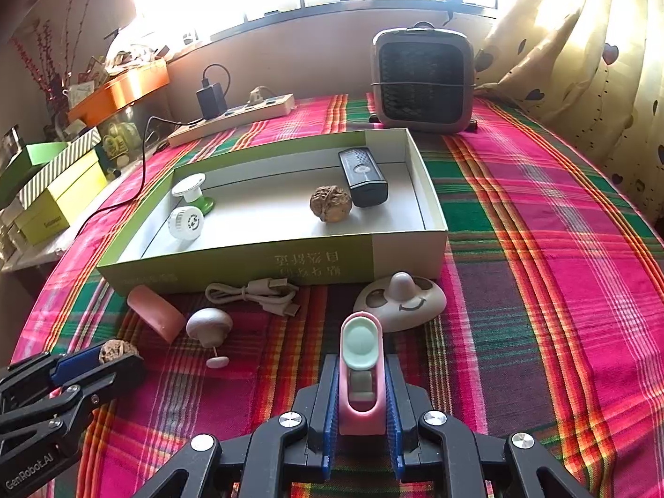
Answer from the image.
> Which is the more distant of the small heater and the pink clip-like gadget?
Probably the small heater.
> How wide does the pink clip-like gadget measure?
Close to 0.7 inches.
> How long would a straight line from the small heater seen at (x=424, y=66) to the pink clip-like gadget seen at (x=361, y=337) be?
Just about 11.6 inches.
